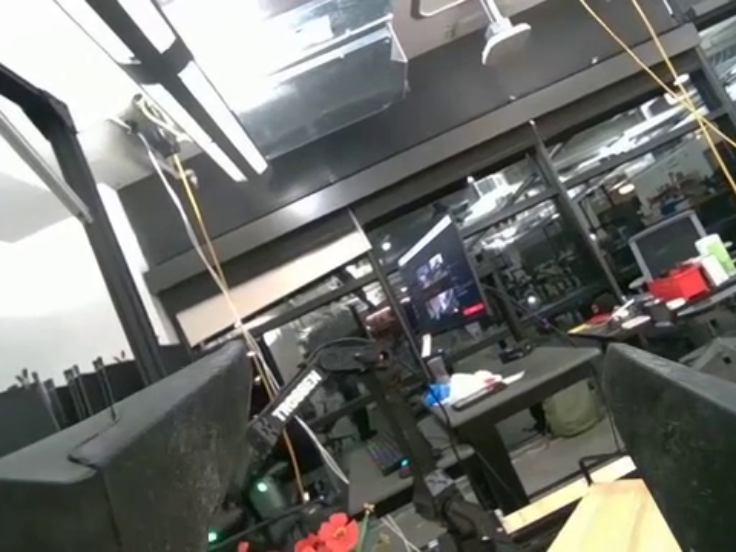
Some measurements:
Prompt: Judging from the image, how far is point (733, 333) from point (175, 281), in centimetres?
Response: approximately 413.8 cm

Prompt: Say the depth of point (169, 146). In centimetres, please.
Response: approximately 356.4 cm

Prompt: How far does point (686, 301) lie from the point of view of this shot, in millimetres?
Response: approximately 2262 mm

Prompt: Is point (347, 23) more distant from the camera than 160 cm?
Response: yes

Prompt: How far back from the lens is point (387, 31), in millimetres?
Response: approximately 2901 mm

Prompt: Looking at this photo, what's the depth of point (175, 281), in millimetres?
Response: approximately 3654 mm

